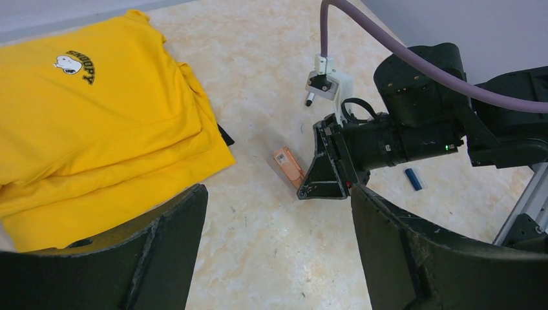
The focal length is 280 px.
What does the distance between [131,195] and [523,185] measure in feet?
2.424

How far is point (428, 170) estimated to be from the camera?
0.525 meters

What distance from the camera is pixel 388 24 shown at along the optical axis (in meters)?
0.774

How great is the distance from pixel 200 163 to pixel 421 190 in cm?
38.6

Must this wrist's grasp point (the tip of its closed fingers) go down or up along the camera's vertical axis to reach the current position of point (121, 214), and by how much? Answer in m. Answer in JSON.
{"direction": "down", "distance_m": 0.049}

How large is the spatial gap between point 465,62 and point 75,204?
82.6cm

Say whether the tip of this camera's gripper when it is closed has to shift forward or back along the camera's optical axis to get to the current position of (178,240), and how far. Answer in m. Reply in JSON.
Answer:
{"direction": "back", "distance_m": 0.043}

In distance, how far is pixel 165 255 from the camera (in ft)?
0.311

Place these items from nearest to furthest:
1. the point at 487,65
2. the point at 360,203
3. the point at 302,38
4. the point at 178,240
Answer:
1. the point at 178,240
2. the point at 360,203
3. the point at 302,38
4. the point at 487,65

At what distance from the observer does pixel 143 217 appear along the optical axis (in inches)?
3.84

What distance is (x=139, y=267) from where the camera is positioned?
0.078 meters

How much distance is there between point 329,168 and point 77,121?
0.309 meters

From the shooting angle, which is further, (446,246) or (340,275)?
(340,275)

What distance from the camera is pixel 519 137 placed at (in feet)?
0.767

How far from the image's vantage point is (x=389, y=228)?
0.095m

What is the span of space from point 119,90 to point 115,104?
22 mm

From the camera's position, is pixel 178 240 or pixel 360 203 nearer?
pixel 178 240

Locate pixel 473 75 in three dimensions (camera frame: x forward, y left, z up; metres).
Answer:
(0.677, -0.478, 0.194)

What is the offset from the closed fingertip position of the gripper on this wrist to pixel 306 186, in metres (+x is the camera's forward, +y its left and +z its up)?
(0.237, -0.039, -0.024)

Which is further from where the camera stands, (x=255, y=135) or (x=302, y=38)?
(x=302, y=38)

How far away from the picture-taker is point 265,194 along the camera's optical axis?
1.349 feet

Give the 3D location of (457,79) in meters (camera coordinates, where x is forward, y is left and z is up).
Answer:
(0.199, -0.129, 0.054)

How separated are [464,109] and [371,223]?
0.618 ft

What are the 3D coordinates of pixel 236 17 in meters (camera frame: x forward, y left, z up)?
(0.567, 0.085, 0.282)

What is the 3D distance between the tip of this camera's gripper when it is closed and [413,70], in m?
0.174

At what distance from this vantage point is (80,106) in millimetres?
333

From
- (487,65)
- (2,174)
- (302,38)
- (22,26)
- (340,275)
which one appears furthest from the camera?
(487,65)
